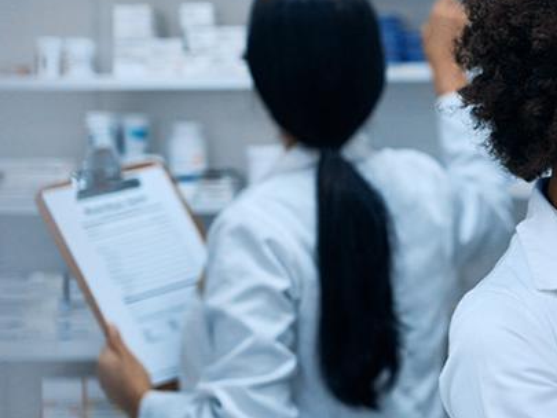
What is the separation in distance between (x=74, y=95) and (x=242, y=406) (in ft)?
5.13

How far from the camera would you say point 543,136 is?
154 centimetres

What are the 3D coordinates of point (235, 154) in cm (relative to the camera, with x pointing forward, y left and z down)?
(435, 13, -17)

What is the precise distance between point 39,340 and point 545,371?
53.9 inches

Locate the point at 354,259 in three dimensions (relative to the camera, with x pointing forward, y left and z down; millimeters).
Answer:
(2426, -135, 90)

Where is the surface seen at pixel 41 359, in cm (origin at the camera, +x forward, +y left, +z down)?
(257, 43, 28)

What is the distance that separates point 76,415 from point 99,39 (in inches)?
64.6

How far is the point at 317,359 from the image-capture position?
2.49 m

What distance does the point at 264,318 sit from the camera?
7.90 feet

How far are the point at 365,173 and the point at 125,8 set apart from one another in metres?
1.65

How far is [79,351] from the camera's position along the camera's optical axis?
2.71 meters

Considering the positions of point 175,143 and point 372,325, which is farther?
point 175,143

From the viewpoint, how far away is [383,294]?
2.48 m

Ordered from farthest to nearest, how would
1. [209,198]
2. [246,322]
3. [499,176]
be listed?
1. [209,198]
2. [499,176]
3. [246,322]

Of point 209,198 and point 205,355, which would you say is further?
point 209,198

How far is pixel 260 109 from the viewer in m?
4.28

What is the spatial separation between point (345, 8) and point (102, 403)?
3.11 feet

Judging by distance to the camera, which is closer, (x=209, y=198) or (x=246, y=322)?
(x=246, y=322)

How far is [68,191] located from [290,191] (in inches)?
16.3

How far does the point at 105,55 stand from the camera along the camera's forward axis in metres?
4.12

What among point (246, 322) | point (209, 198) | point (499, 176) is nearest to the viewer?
point (246, 322)

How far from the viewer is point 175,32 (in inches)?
167

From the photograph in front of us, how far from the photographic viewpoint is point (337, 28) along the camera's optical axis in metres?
2.44
